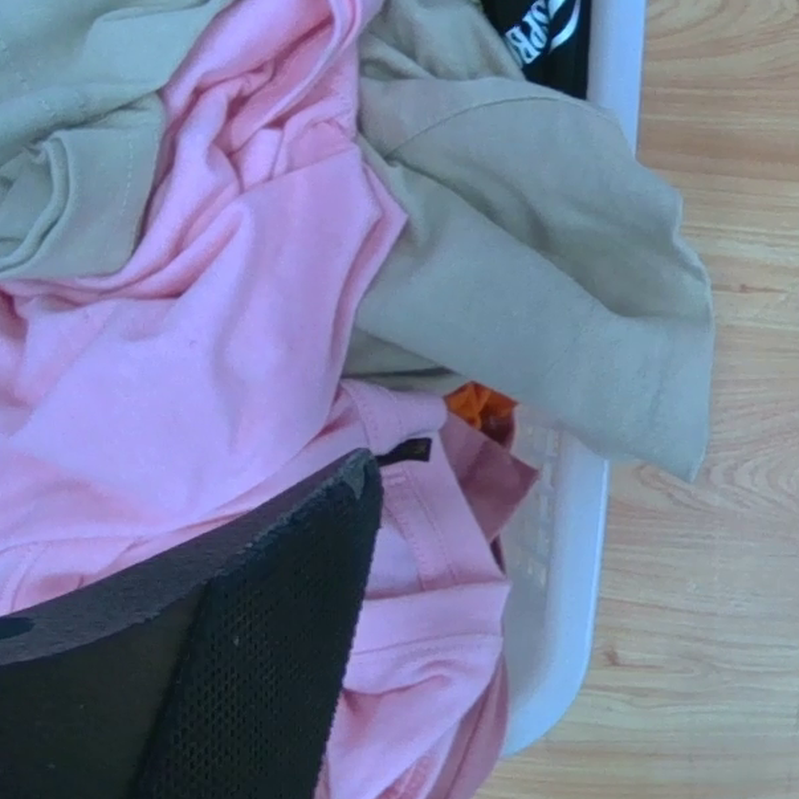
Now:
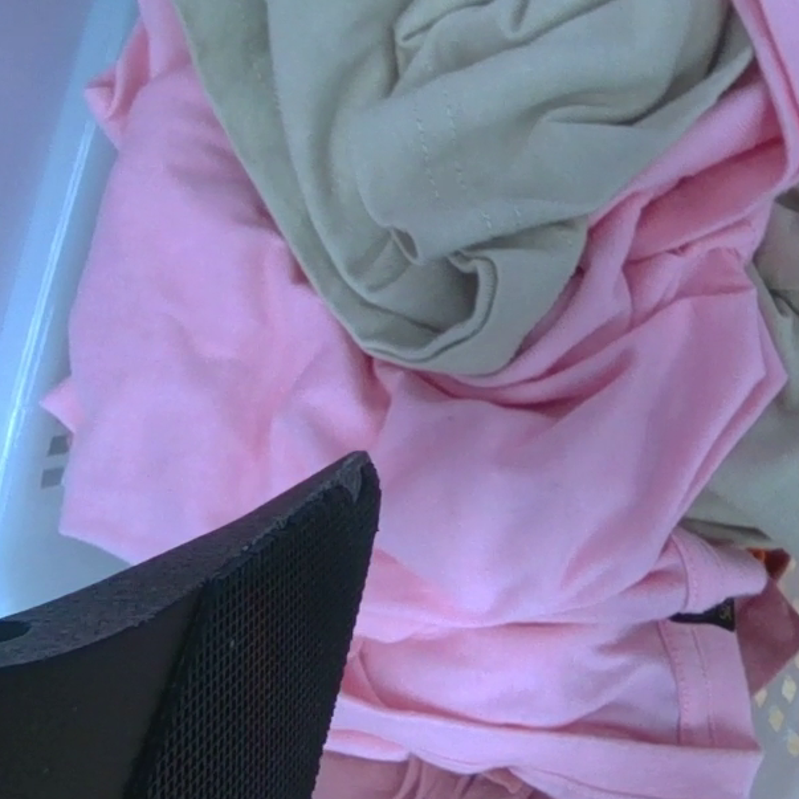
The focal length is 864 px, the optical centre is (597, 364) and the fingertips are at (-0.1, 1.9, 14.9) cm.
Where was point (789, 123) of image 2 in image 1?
out of view
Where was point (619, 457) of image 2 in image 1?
[257, 317]
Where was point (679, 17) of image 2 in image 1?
out of view
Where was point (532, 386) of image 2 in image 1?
[160, 273]
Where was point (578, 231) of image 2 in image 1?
[153, 112]
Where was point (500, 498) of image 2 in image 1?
[153, 387]
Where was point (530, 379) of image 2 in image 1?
[156, 267]
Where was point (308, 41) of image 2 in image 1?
out of view
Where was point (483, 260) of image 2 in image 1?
[50, 142]
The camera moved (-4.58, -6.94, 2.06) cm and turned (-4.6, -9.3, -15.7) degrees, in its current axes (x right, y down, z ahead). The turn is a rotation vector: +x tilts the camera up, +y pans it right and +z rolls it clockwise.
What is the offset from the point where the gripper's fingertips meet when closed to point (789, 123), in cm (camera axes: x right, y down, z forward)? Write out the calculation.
Same point in image 1: out of view, so can't triangulate
Depth ≈ 19.2 cm
Right of the camera = (x − centre x) × depth ÷ focal length = (789 − 597) × 19.2 ÷ 864 = 4.3 cm
Down from the camera = (y − centre y) × depth ÷ focal length = (123 − 364) × 19.2 ÷ 864 = -5.4 cm
From the fingertips = (right, down, depth) − fingertips = (4.3, -5.4, 19.2) − (-0.1, 1.9, 14.9) = (4.4, -7.3, 4.3) cm
Between the fingers? no
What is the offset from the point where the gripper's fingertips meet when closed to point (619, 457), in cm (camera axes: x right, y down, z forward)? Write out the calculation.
Same point in image 1: (257, 317)
Lens distortion: small
Without the rotation = (257, 317) rotated by (4.6, 9.3, 15.7) degrees = (439, 183)
Shift in y = 183 − 457 = -274 px
Pixels from centre = 183 − 364 = -181 px
Depth = (focal length × move down − pixels from centre × move ahead) ÷ shift = (864 × (-6.94) − (-181) × 2.06) ÷ (-274) = (-5996.16 − (-372.86)) ÷ (-274) = -5623.3 ÷ (-274) = 20.5 cm
Right of the camera = (x − centre x) × depth ÷ focal length = (619 − 597) × 20.5 ÷ 864 = 0.5 cm
Down from the camera = (y − centre y) × depth ÷ focal length = (457 − 364) × 20.5 ÷ 864 = 2.2 cm
From the fingertips = (right, down, depth) − fingertips = (0.5, 2.2, 20.5) − (-0.1, 1.9, 14.9) = (0.6, 0.3, 5.6) cm
Between the fingers? no
